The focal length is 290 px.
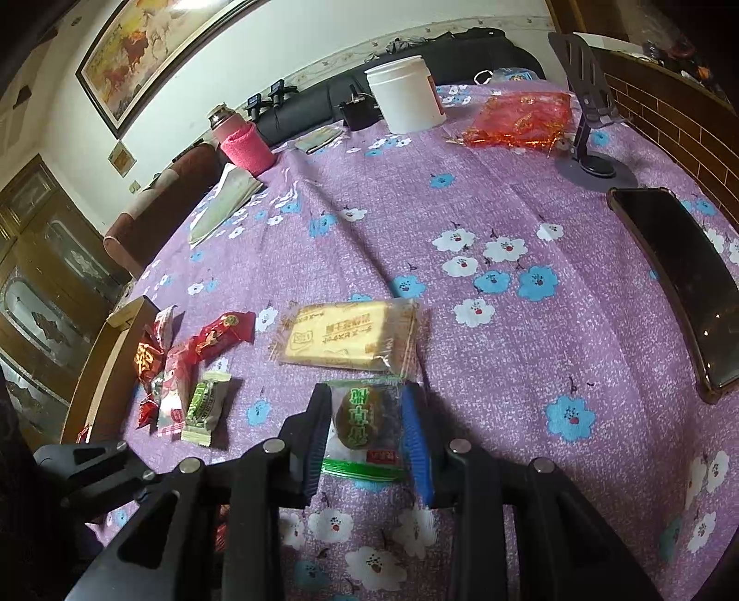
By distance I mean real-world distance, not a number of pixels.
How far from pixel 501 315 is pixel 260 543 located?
0.448ft

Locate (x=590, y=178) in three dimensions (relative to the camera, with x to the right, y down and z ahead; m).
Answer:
(0.185, -0.115, 0.156)

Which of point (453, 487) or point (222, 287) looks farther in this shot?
point (222, 287)

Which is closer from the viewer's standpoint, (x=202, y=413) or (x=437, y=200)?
(x=202, y=413)

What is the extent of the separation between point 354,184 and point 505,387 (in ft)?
0.814

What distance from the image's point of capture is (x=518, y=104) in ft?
0.785

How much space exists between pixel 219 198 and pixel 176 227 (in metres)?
1.244

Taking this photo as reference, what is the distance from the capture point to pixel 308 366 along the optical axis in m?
0.164

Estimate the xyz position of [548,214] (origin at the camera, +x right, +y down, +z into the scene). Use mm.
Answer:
(125, -71, 155)

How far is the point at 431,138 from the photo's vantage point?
282 millimetres

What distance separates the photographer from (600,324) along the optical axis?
0.337 ft

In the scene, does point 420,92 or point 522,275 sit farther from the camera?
point 420,92

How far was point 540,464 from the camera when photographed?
0.063m

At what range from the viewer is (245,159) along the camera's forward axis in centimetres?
46.7

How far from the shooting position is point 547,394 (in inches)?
3.95

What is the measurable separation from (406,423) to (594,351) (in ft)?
0.305

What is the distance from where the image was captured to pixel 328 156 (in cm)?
37.8

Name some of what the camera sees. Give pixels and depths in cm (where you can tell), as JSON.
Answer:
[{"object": "purple flowered worktop", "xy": [463, 208], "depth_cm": 19.0}, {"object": "yellow biscuit bar", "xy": [350, 334], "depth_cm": 14.6}, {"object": "cardboard box", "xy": [111, 352]}, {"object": "green-labelled cake packet", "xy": [364, 422], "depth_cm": 11.8}, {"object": "white tub", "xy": [405, 94], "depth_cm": 27.2}, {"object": "phone", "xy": [679, 281]}]
